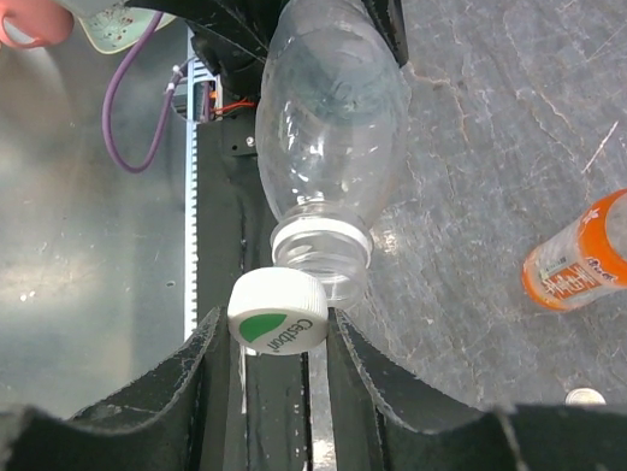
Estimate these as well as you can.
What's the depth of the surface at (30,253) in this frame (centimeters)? Its depth is about 55 centimeters.
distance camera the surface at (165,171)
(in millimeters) It's roughly 558 millimeters from the lens.
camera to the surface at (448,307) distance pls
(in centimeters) It's 48 centimeters away.
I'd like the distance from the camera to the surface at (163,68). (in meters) 0.60 meters or so.
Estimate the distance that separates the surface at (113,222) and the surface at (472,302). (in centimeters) roughly 41 centimeters
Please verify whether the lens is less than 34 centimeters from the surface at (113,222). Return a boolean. false
